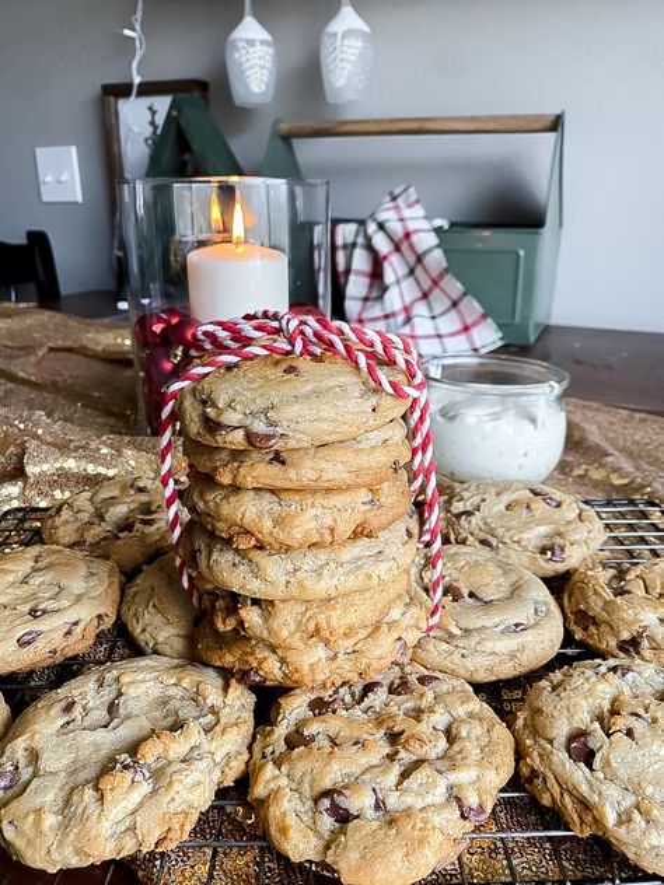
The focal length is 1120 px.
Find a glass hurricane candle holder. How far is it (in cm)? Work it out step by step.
Position in the image: (216, 261)
Edge pixels: (132, 322), (325, 182)
Span in the image = sqrt((325 - 132)^2 + (322 - 182)^2) = 238 px
True span ≈ 14.7 cm
Depth = focal length * true span / span in the image = 1120 * 14.7 / 238 = 69.2 cm
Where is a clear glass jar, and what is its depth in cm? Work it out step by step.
Position in the image: (496, 416)
Edge pixels: (429, 395), (563, 436)
Span in the image = sqrt((563 - 429)^2 + (436 - 395)^2) = 140 px
True span ≈ 8.5 cm
Depth = focal length * true span / span in the image = 1120 * 8.5 / 140 = 68.0 cm
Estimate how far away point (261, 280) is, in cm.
64.8
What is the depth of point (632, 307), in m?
0.972
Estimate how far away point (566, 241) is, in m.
0.971
